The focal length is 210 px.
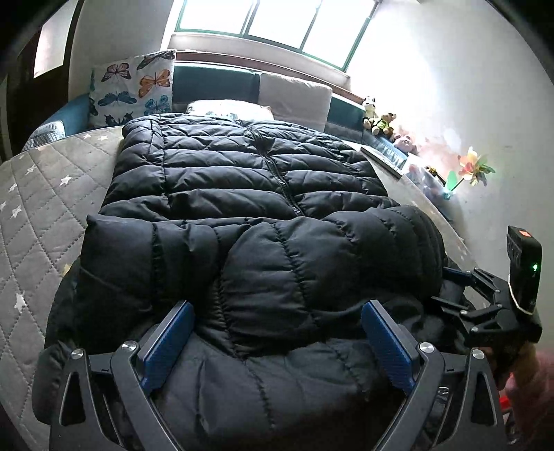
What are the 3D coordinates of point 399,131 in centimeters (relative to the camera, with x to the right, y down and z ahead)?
(126.6, -110.6, 172.1)

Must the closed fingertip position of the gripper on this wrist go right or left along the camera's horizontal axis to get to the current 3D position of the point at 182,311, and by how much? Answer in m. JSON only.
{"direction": "left", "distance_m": 0.049}

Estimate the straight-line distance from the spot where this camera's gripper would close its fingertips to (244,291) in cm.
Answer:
2.0

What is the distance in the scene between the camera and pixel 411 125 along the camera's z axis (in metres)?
1.58

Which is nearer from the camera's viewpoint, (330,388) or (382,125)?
(330,388)

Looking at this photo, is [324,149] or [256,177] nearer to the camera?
[256,177]

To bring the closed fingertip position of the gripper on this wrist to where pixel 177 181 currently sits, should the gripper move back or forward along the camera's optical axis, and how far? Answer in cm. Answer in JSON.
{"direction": "forward", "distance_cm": 5.2}

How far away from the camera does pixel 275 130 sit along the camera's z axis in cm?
33.6

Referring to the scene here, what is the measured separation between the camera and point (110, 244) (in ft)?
0.33

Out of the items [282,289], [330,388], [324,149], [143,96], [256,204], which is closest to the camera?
[330,388]

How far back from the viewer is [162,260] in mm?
116

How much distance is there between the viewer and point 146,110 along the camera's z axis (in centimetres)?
94.7

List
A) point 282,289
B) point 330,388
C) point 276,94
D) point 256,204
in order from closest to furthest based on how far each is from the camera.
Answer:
point 330,388, point 282,289, point 256,204, point 276,94

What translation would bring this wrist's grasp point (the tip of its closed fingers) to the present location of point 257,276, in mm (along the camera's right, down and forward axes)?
(-12, -11, 1)

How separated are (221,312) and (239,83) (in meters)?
1.70

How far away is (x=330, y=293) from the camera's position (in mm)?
133

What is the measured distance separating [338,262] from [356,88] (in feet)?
9.65

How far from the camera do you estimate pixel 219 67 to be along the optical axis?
3.764ft

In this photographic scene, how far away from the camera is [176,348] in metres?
0.09

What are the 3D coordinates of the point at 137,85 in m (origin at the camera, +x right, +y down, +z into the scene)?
(-0.830, -0.915, 0.804)

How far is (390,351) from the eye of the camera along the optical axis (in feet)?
0.24

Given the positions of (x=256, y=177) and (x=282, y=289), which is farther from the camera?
(x=256, y=177)

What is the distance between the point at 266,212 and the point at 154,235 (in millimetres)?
107

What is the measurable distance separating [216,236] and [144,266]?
0.06 m

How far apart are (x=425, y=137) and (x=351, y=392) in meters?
2.20

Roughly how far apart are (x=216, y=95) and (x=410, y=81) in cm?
193.1

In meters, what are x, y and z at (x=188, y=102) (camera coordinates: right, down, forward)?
(-0.643, -0.988, 1.210)
